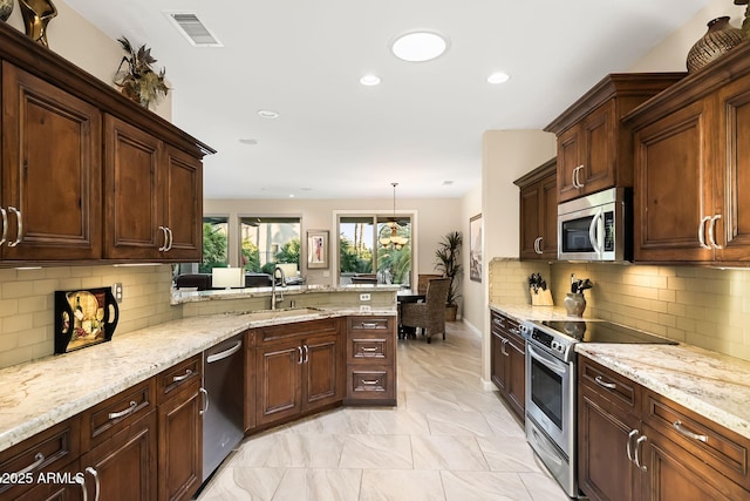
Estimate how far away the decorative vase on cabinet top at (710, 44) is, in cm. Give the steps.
Endpoints: (686, 65), (741, 30)
Real size ≈ 29.8 cm
Size in the image = sqrt((741 - 686)^2 + (65 - 30)^2) = 65 px
Focal length ≈ 380 px
Distance from the camera = focal length * real size / size in the image = 380 * 29.8 / 65 = 174.2 cm
